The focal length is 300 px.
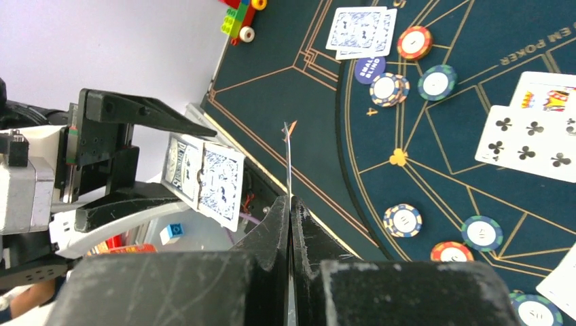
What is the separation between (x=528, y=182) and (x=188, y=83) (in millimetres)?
681

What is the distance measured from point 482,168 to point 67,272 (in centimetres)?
61.0

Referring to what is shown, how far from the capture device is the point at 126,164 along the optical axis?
277 mm

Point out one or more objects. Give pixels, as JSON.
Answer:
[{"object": "single card", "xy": [288, 163]}]

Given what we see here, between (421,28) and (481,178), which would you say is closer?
(481,178)

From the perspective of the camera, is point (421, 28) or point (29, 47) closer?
point (421, 28)

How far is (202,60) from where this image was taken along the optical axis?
2.295 ft

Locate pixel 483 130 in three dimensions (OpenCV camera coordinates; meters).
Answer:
(0.215, -0.042, 0.331)

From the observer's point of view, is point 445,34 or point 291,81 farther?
point 291,81

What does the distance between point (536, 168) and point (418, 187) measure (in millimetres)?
121

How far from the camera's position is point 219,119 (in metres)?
0.668

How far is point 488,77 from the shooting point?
0.329m

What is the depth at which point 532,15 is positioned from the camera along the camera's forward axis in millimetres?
304

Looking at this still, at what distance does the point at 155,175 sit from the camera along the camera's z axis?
0.771 metres

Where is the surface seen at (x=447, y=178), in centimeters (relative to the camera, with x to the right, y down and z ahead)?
(18.6, 1.4, 35.5)

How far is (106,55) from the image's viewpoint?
57.2 cm

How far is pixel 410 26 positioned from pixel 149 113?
0.338 metres

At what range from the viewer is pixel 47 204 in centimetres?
18.7
